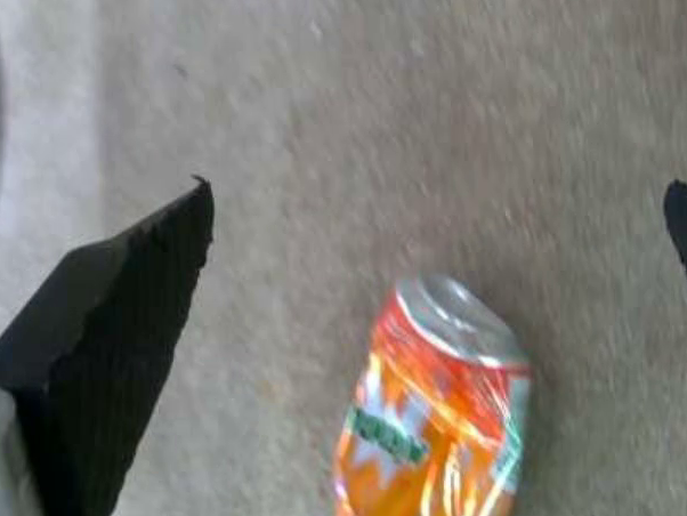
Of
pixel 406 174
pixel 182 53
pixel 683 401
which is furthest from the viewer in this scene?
pixel 182 53

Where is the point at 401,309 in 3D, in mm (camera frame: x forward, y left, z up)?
(220, -23, -15)

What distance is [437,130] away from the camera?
0.256 m

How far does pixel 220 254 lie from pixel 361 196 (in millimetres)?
102

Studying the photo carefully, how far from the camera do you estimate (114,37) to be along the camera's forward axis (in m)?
0.397

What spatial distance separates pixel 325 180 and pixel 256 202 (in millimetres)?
49

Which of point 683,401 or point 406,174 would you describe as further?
point 406,174

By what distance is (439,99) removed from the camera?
0.255 m

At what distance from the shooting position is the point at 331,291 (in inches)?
11.49

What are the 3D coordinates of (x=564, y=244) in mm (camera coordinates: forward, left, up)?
(224, -93, 4)

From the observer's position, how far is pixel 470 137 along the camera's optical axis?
0.811 feet

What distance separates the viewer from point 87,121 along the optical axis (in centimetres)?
41.5

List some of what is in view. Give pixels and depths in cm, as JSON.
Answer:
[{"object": "squashed orange can", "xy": [433, 440], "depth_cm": 20.8}]

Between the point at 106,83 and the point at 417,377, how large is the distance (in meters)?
0.303

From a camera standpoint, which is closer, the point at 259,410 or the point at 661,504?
the point at 661,504

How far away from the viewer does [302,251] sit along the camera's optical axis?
0.302 meters

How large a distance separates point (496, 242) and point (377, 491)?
0.094m

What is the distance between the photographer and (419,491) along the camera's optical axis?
0.211 m
